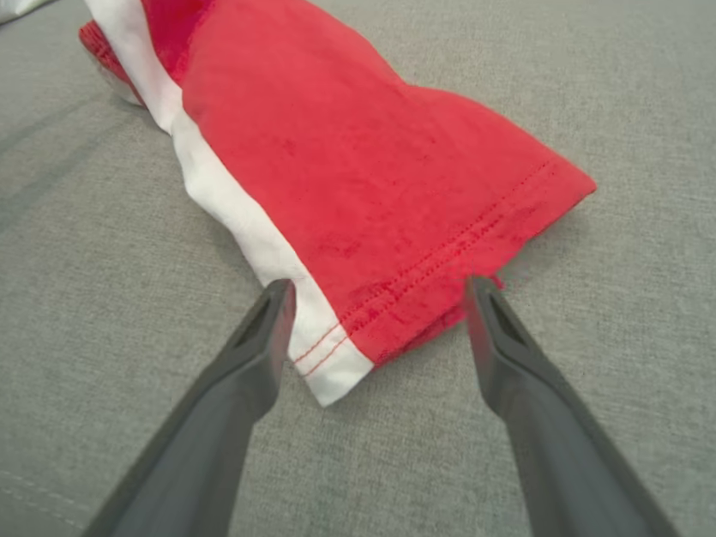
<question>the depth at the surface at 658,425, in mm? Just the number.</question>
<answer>125</answer>
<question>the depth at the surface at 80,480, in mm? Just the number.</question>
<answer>144</answer>
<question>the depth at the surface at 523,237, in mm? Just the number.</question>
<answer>142</answer>
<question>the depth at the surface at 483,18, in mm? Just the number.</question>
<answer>289</answer>
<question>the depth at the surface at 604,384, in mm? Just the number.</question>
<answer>133</answer>
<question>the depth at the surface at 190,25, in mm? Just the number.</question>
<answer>230</answer>
